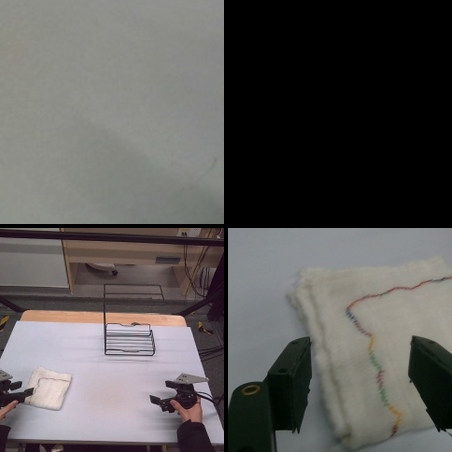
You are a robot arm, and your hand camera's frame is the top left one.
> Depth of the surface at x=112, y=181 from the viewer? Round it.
~15 cm.
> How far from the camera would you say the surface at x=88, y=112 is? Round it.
~17 cm.
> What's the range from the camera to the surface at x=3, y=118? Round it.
~18 cm.
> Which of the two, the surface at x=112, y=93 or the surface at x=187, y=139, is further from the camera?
The surface at x=112, y=93.
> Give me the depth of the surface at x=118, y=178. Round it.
~15 cm.
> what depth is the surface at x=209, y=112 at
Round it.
~16 cm.
